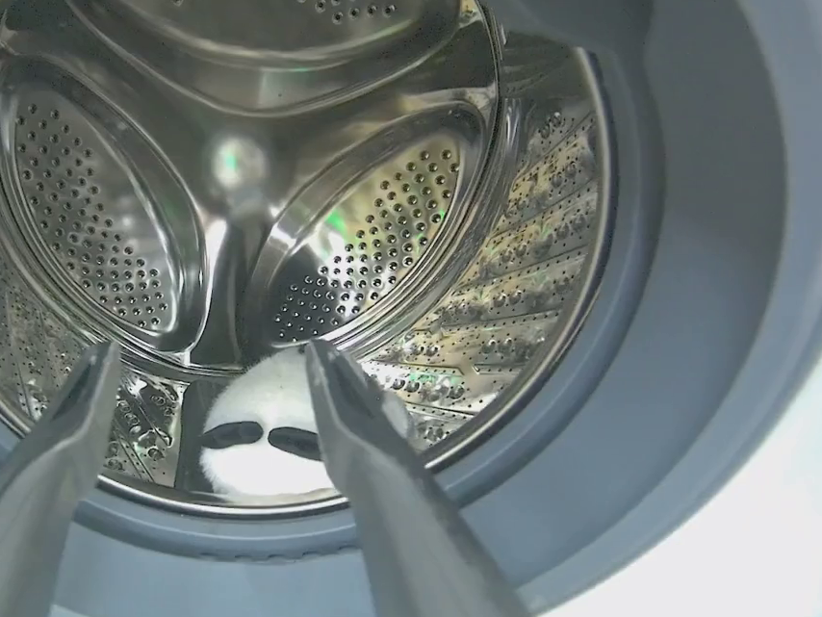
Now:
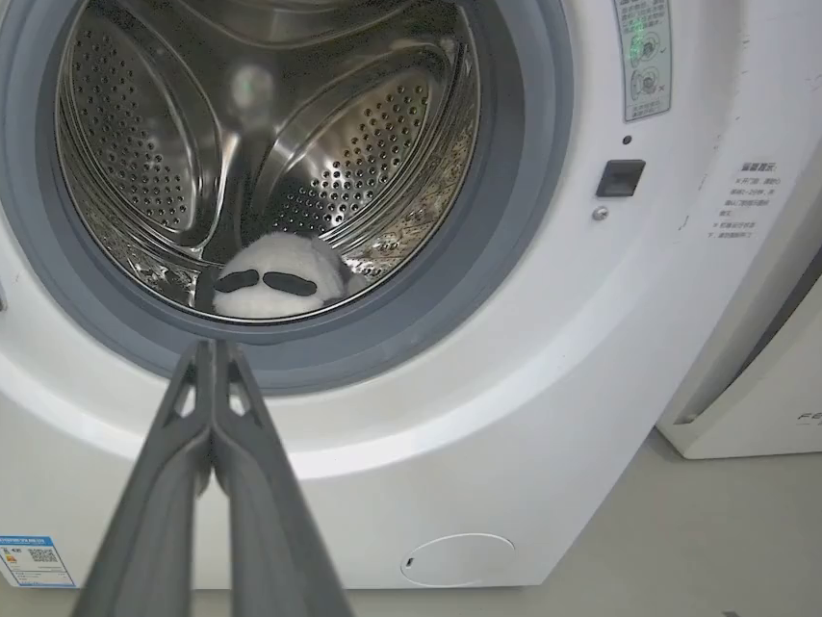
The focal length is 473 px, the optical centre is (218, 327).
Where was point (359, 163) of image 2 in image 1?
[376, 244]
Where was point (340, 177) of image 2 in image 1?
[354, 262]
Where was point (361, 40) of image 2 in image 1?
[372, 101]
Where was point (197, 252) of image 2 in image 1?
[183, 357]
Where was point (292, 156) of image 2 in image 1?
[294, 242]
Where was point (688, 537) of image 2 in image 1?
out of view
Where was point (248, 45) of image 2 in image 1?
[231, 114]
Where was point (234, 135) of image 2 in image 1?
[219, 221]
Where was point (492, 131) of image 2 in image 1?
[654, 256]
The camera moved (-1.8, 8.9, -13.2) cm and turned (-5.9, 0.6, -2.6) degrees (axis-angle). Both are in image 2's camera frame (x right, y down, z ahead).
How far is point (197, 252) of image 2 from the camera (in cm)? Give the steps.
Same point in image 1: (183, 357)
Lens distortion: small
Without the rotation = (183, 357) rotated by (5.9, -0.6, 2.6) degrees = (178, 307)
Parallax in y = 307 - 252 = 55 px
Pixels from centre = 307 - 327 = -20 px
Depth = (focal length · move down - pixels from centre · move ahead) / parallax = (473 · 8.9 - (-20) · (-13.2)) / 55 = (4209.7 - 264) / 55 = 3945.7 / 55 = 71.7 cm
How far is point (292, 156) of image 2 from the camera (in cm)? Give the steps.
Same point in image 1: (294, 242)
Lens distortion: small
Without the rotation = (294, 242) rotated by (5.9, -0.6, 2.6) degrees = (296, 194)
Parallax in y = 194 - 156 = 38 px
Pixels from centre = 194 - 327 = -133 px
Depth = (focal length · move down - pixels from centre · move ahead) / parallax = (473 · 8.9 - (-133) · (-13.2)) / 38 = (4209.7 - 1755.6) / 38 = 2454.1 / 38 = 64.6 cm
